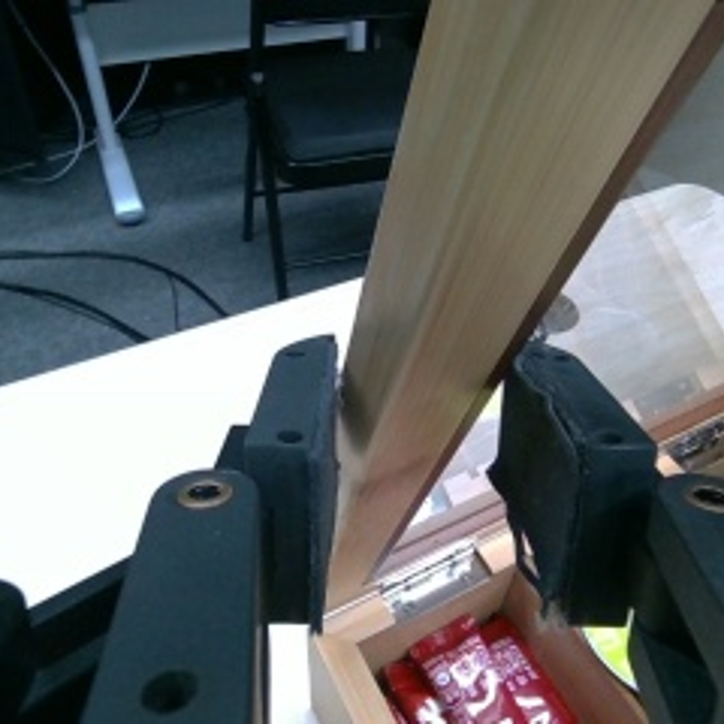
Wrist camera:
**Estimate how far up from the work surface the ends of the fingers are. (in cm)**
20.1

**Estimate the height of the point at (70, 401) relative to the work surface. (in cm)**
0.0

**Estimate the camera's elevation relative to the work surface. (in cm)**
28.5

